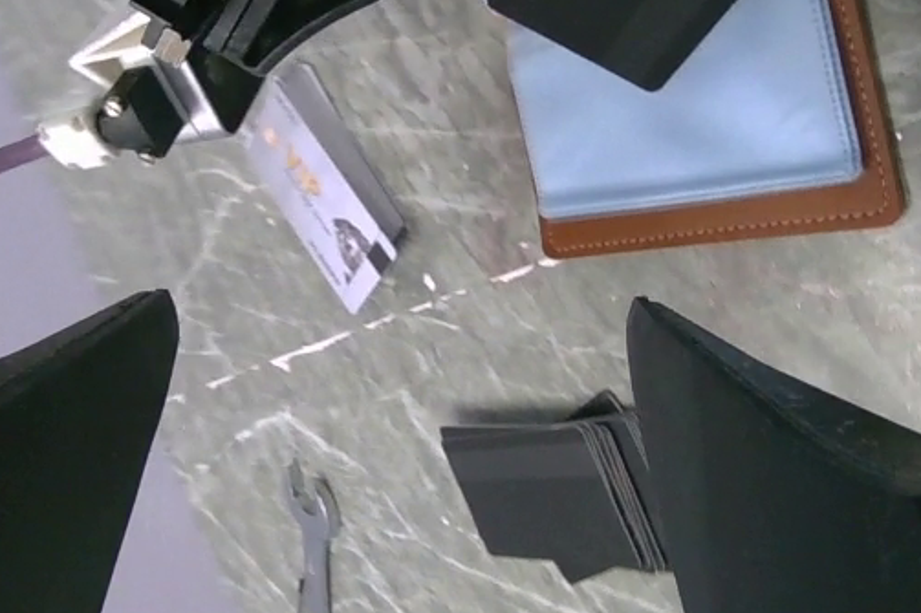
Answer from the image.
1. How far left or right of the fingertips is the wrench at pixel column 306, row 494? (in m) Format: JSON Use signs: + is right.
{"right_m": -0.072}
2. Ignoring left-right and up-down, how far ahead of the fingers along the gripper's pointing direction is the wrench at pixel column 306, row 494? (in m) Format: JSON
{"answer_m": 0.094}
